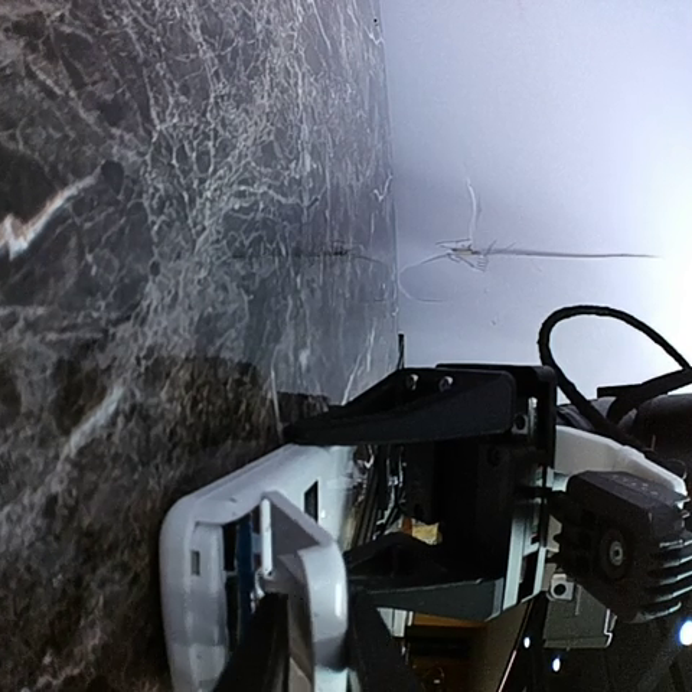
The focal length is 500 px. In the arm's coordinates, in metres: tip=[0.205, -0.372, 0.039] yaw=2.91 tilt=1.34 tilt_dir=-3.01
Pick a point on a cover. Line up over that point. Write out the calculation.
Cover: at (312, 578)
Where the gripper would land: (183, 588)
Gap right in the picture ≈ -0.017 m (as if seen from straight overhead; perspective puts the point's pixel right of the landing spot)
Gap up in the picture ≈ 0.019 m
Picture right, in the arm's axes = (cos(yaw), sin(yaw)) = (cos(2.91), sin(2.91)) = (-0.973, 0.230)
Picture up, in the arm's axes = (-sin(yaw), cos(yaw)) = (-0.230, -0.973)
Move = gap right × picture right + gap up × picture up = -0.017 × (-0.973, 0.230) + 0.019 × (-0.230, -0.973) = (0.012, -0.022) m
Target = tip + move = (0.205, -0.372) + (0.012, -0.022) = (0.217, -0.394) m
Length of the move = √(0.012² + (-0.022)²) = 0.025 m
Lined up to begin with (within 0.02 m)? 0.025 ≥ 0.02, so no
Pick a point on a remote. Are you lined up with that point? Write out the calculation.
Remote: at (193, 578)
Where the gripper would land: (183, 588)
Gap right in the picture ≈ -0.011 m (as if seen from straight overhead; perspective puts the point's pixel right of the landing spot)
Gap up in the picture ≈ 0.011 m
Picture right, in the arm's axes = (cos(yaw), sin(yaw)) = (cos(2.91), sin(2.91)) = (-0.973, 0.230)
Picture up, in the arm's axes = (-sin(yaw), cos(yaw)) = (-0.230, -0.973)
Move = gap right × picture right + gap up × picture up = -0.011 × (-0.973, 0.230) + 0.011 × (-0.230, -0.973) = (0.008, -0.013) m
Target = tip + move = (0.205, -0.372) + (0.008, -0.013) = (0.213, -0.385) m
Length of the move = √(0.008² + (-0.013)²) = 0.015 m
Lined up (within 0.02 m)? 0.015 < 0.02, so yes
